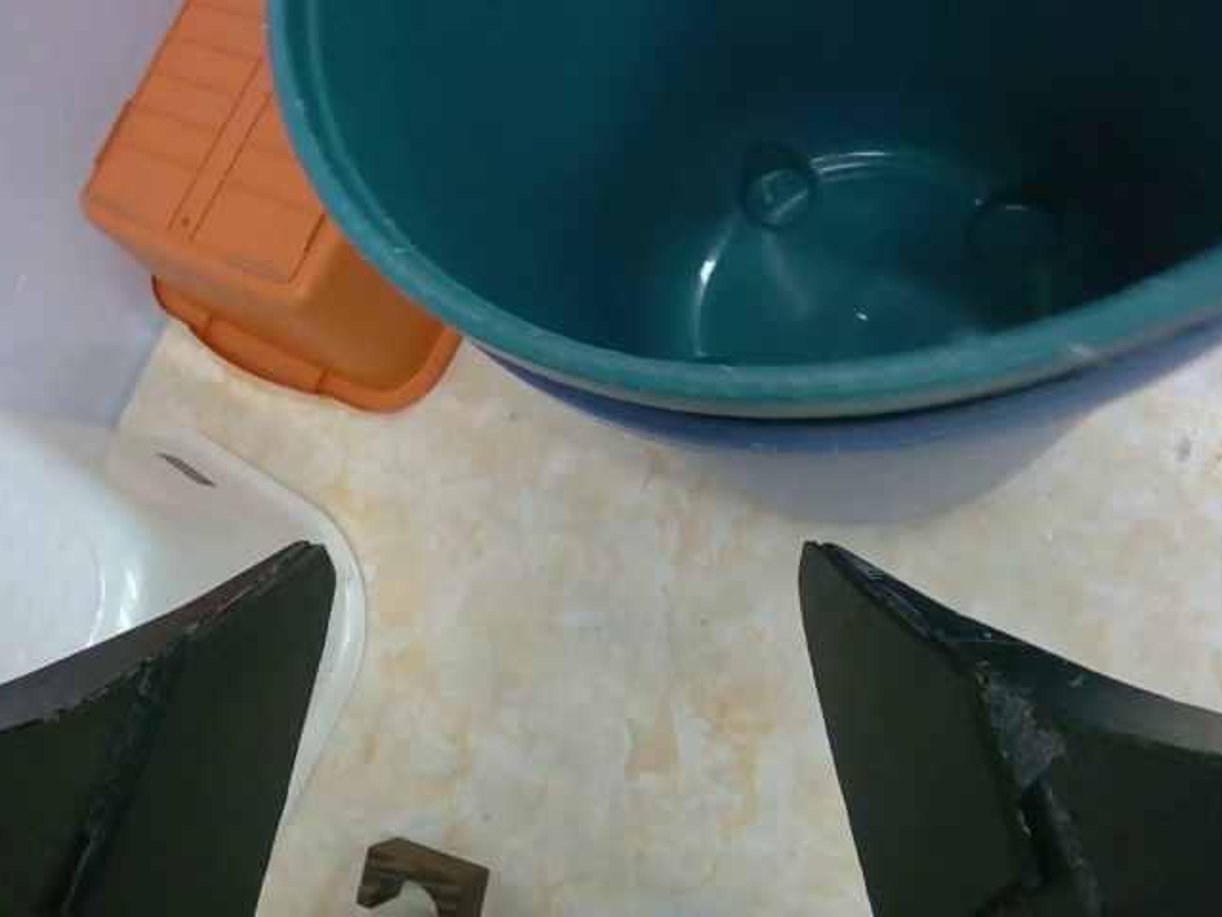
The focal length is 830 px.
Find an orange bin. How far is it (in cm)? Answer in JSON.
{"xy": [195, 195], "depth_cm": 48.8}
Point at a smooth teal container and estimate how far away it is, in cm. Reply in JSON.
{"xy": [764, 209], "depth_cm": 42.2}
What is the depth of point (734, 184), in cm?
41.7
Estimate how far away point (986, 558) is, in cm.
38.8
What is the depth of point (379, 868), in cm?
43.1
